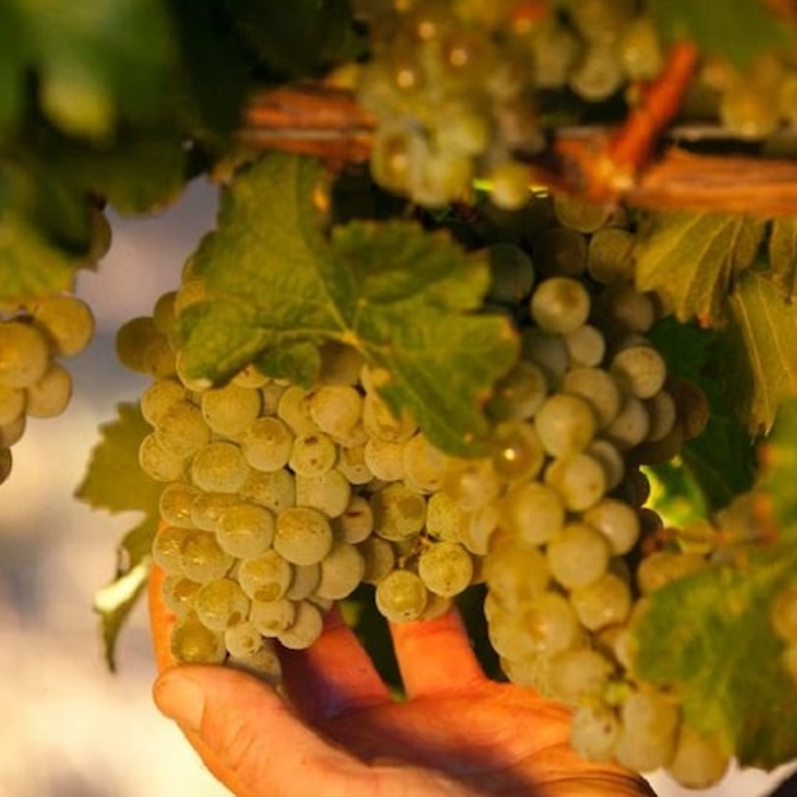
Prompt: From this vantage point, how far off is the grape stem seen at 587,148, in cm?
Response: Its depth is about 55.6 centimetres.

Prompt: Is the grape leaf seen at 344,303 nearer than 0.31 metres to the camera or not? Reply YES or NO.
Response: NO

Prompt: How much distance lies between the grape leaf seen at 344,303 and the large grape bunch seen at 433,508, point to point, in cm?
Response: About 8.4 centimetres apart.

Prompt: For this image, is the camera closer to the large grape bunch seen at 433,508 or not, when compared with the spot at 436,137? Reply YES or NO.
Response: NO

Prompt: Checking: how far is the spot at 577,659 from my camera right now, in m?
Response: Approximately 0.592 metres.

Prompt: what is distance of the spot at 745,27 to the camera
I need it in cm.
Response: Approximately 51.2 centimetres.

